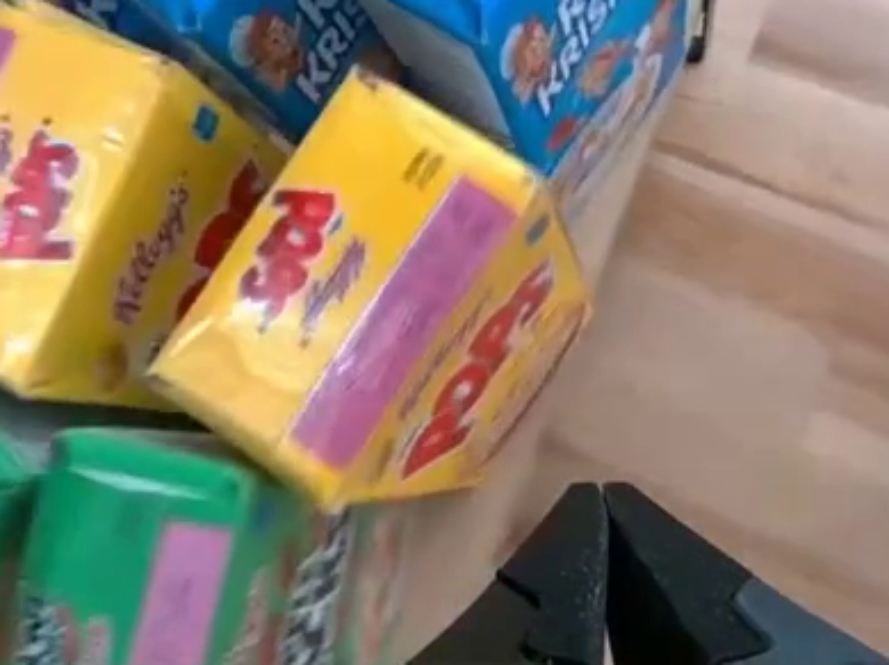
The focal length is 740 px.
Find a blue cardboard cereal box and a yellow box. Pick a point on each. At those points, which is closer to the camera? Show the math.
Blue cardboard cereal box: pixel (274, 33), depth ≈ 15.7 cm
Yellow box: pixel (379, 326), depth ≈ 12.9 cm
Depths: 12.9 < 15.7
Answer: yellow box
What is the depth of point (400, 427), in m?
0.14
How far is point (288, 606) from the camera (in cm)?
15.9
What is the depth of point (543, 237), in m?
0.15
